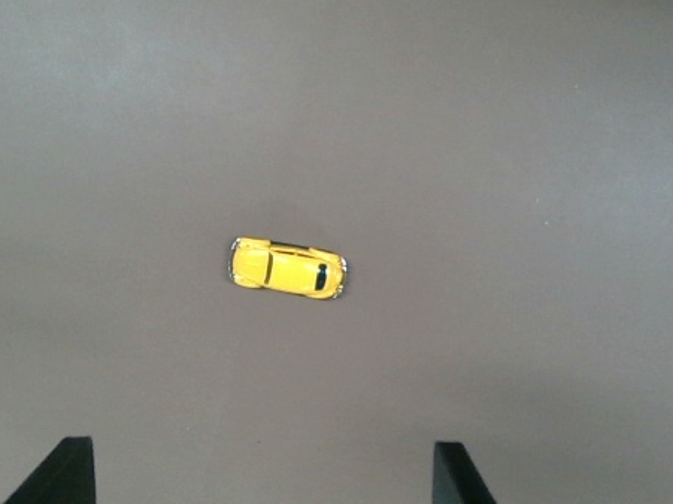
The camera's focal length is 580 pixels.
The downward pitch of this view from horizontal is 83 deg.
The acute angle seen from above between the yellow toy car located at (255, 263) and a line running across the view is 8 deg.
